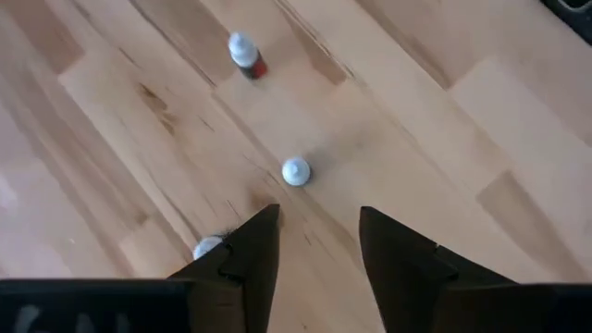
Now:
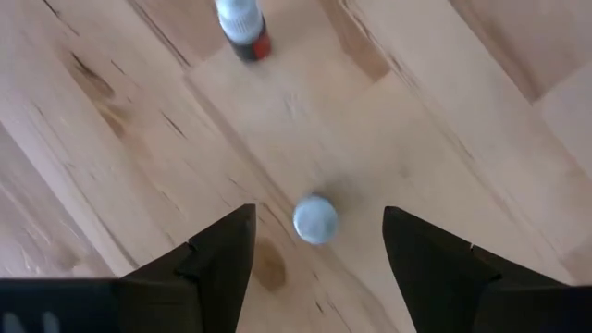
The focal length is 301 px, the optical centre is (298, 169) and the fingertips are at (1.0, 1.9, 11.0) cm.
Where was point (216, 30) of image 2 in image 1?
[230, 61]
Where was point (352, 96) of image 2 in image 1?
[322, 97]
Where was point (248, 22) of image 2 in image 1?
[249, 54]
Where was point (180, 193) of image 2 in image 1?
[212, 168]
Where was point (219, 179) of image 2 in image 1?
[237, 157]
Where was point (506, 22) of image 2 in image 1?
[423, 38]
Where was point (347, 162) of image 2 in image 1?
[320, 139]
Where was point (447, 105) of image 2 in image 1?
[387, 98]
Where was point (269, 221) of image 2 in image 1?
[271, 183]
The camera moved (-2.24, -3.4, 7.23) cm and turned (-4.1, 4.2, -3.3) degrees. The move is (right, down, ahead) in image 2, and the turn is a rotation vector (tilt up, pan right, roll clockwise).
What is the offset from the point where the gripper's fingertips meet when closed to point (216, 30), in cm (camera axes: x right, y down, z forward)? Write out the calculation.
In image 1: (230, 61)
Lens distortion: small
Without the rotation = (230, 61) rotated by (4.1, -4.2, 3.3) degrees = (211, 29)
Disparity in x = 211 - 216 = -5 px, too small to triangulate
Depth ≈ 15.5 cm
Right of the camera = (x - centre x) * depth / focal length = (216 - 298) * 15.5 / 301 = -4.2 cm
Down from the camera = (y - centre y) * depth / focal length = (30 - 169) * 15.5 / 301 = -7.2 cm
From the fingertips = (right, down, depth) - fingertips = (-4.2, -7.2, 15.5) - (1.0, 1.9, 11.0) = (-5.2, -9.1, 4.5) cm
Between the fingers? no
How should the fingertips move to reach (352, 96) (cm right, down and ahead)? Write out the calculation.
In image 1: (322, 97)
Lens distortion: small
Without the rotation = (322, 97) rotated by (4.1, -4.2, 3.3) degrees = (305, 75)
Disparity in x = 305 - 352 = -47 px
Pixels from centre = 305 - 298 = 7 px
Depth = (focal length * move right - pixels from centre * move ahead) / disparity = (301 * (-2.24) - 7 * 7.23) / (-47) = (-674.24 - 50.61) / (-47) = -724.85 / (-47) = 15.4 cm
Right of the camera = (x - centre x) * depth / focal length = (352 - 298) * 15.4 / 301 = 2.8 cm
Down from the camera = (y - centre y) * depth / focal length = (96 - 169) * 15.4 / 301 = -3.7 cm
From the fingertips = (right, down, depth) - fingertips = (2.8, -3.7, 15.4) - (1.0, 1.9, 11.0) = (1.8, -5.6, 4.4) cm
Between the fingers? no
